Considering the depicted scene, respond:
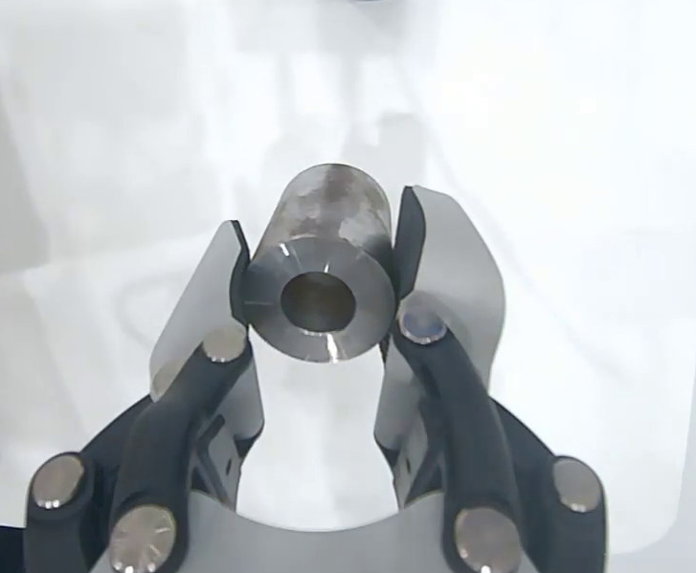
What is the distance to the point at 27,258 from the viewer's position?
230 mm

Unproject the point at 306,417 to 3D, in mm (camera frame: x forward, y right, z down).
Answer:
(244, -20, 64)

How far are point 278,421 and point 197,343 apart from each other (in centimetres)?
16.3

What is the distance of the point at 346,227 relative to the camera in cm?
10.4

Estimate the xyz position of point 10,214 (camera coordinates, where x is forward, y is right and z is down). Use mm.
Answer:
(220, -166, -33)

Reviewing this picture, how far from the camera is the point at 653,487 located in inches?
8.93

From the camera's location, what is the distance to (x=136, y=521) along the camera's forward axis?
0.207 ft

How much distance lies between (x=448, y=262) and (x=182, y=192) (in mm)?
143

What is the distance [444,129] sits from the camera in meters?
0.171

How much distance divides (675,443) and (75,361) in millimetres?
293

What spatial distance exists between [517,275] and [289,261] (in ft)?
0.405

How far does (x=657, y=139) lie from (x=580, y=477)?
0.140 meters

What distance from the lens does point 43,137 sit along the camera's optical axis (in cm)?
19.8

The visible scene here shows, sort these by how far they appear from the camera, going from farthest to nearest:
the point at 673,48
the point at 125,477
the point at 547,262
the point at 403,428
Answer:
1. the point at 547,262
2. the point at 673,48
3. the point at 403,428
4. the point at 125,477

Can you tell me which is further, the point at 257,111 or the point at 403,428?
the point at 257,111

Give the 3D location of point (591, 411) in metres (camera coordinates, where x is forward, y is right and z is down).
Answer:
(0.216, 0.107, 0.055)

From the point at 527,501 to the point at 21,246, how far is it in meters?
0.248

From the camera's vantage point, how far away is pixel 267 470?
26.3 centimetres

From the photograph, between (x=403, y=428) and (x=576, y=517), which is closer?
(x=576, y=517)

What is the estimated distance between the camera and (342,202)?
0.113m

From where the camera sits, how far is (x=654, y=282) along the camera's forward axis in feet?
0.607

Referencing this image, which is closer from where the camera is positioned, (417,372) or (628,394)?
(417,372)

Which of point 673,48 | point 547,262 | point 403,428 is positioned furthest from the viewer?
point 547,262
